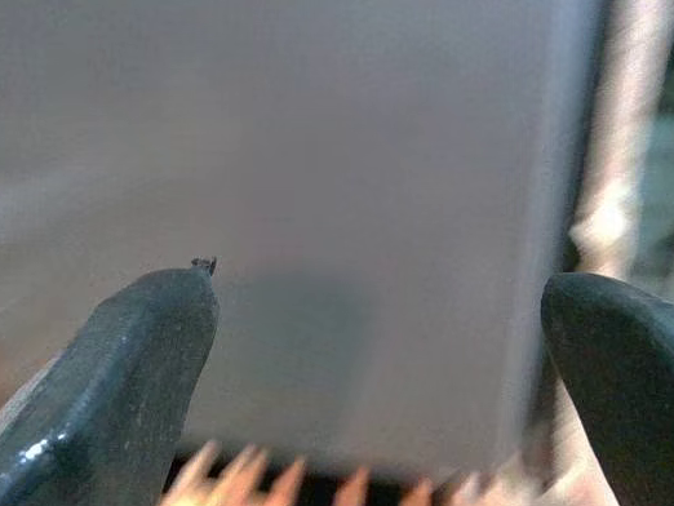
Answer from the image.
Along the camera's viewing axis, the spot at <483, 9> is 26 cm out.
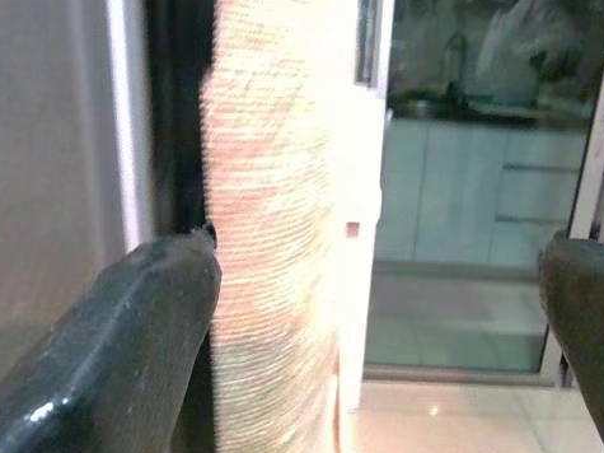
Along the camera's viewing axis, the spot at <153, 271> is 8 cm out.
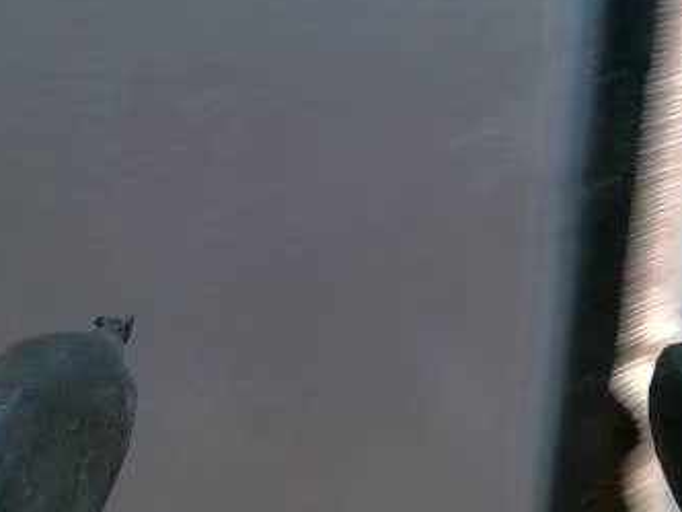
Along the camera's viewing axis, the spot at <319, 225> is 18 cm out.
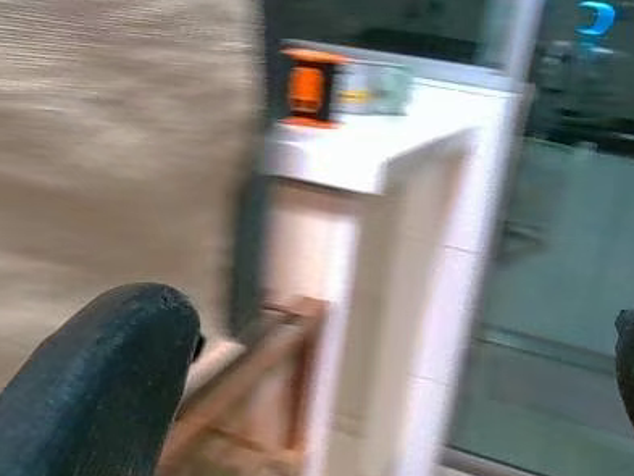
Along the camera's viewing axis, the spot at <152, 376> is 8 cm out.
